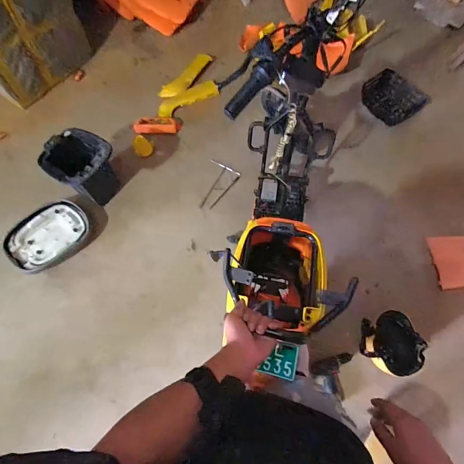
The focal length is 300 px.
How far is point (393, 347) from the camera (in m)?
1.240
